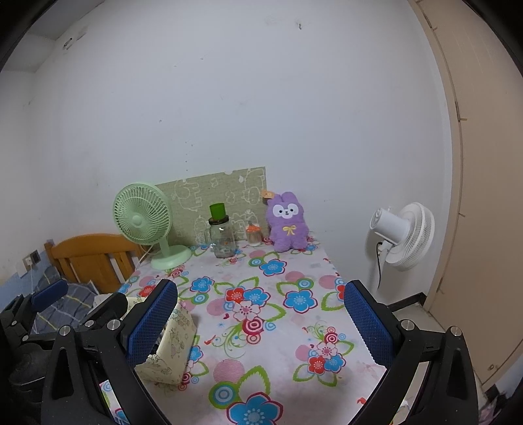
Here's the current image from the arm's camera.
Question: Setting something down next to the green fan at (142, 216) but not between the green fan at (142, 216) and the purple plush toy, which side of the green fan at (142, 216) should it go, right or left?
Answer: Left

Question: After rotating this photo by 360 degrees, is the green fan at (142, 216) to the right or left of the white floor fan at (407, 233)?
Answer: Left

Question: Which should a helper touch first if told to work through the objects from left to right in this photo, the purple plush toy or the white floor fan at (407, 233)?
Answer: The purple plush toy

